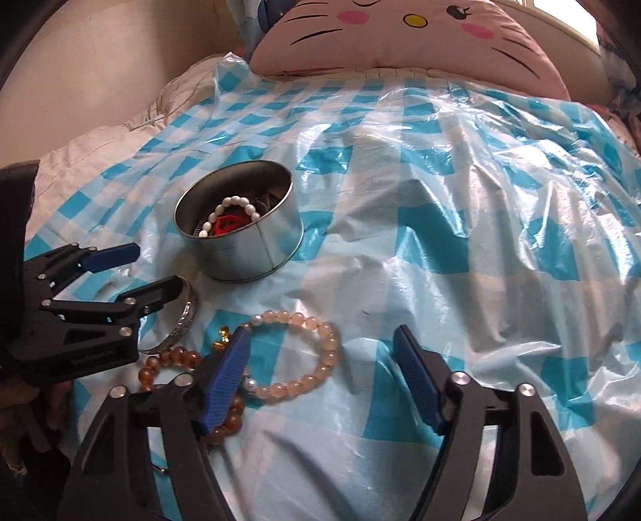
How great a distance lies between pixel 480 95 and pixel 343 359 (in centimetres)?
65.9

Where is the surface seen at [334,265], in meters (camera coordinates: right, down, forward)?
(0.009, -0.002, 0.171)

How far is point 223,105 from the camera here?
0.515m

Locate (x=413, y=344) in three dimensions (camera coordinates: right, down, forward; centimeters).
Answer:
(3.9, 3.2, 9.7)

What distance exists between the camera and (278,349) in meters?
0.135

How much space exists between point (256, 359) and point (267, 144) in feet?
0.919

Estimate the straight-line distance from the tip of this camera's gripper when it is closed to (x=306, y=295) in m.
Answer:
0.036

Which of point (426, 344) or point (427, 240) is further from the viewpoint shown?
point (427, 240)

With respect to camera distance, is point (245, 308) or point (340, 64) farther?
point (340, 64)

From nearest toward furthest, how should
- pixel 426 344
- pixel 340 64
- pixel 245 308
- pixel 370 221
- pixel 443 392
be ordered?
pixel 443 392 → pixel 426 344 → pixel 245 308 → pixel 370 221 → pixel 340 64

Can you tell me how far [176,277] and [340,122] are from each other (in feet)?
1.060

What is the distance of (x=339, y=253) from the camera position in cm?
17.7

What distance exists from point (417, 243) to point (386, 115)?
0.297 metres

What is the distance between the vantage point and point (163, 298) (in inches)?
5.57

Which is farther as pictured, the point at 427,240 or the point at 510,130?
the point at 510,130

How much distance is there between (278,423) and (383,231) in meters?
0.145

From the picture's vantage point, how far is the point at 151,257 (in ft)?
0.666

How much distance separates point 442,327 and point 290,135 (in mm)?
302

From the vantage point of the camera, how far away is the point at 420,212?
174 mm

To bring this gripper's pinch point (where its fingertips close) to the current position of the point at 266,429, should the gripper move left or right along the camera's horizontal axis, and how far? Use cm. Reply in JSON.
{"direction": "left", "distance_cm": 2.8}

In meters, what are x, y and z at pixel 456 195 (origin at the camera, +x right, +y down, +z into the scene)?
(0.109, -0.059, 0.172)

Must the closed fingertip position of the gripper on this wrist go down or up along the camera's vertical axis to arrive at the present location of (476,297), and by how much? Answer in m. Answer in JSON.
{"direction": "up", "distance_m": 0.019}

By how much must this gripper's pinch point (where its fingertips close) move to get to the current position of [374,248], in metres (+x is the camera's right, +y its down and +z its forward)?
(0.036, -0.051, 0.042)

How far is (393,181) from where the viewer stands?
0.650 ft

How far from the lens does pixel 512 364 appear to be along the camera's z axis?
0.100 meters

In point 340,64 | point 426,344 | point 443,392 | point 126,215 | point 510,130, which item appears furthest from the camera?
point 340,64

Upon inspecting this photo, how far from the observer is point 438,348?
0.393ft
